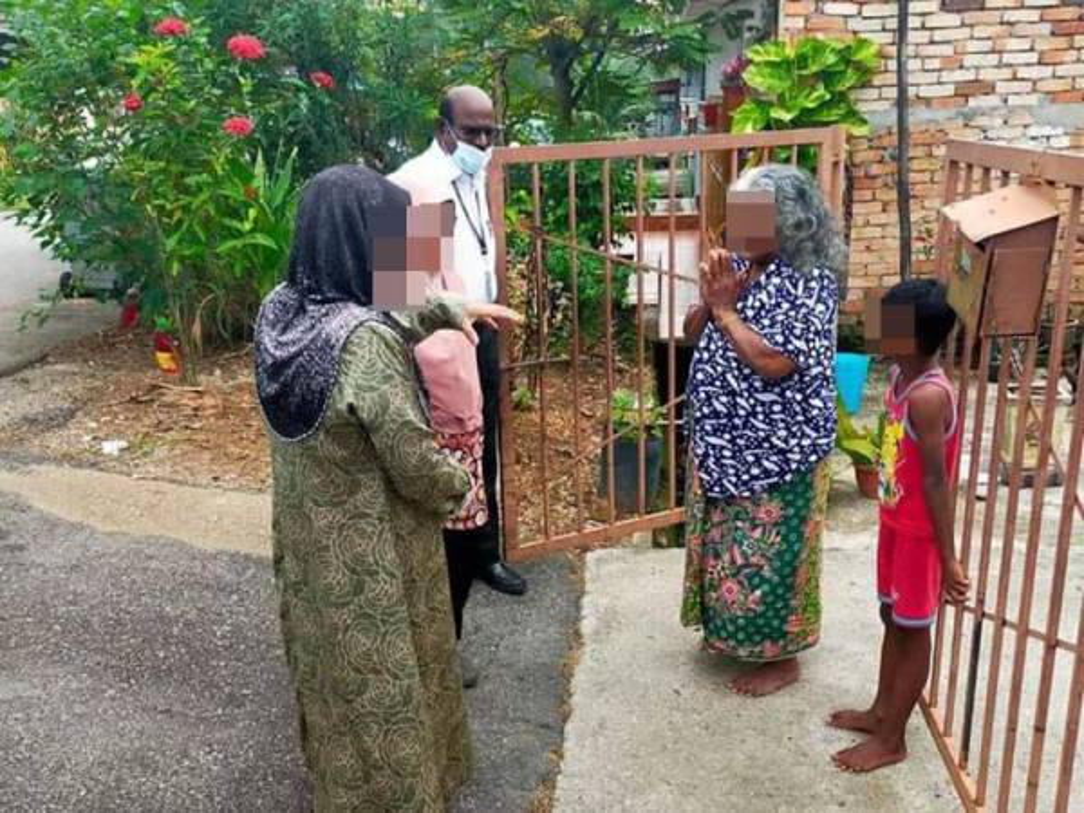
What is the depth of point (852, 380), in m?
5.883
